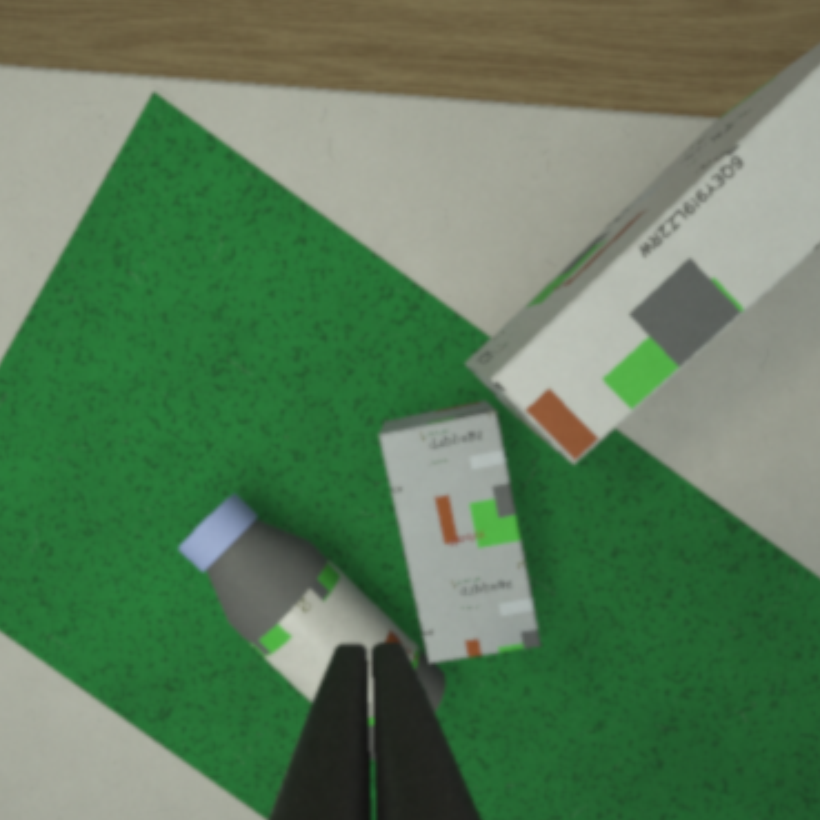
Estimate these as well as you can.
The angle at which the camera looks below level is 83°.
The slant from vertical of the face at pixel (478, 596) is 90°.
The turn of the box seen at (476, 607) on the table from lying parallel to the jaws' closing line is 79°.
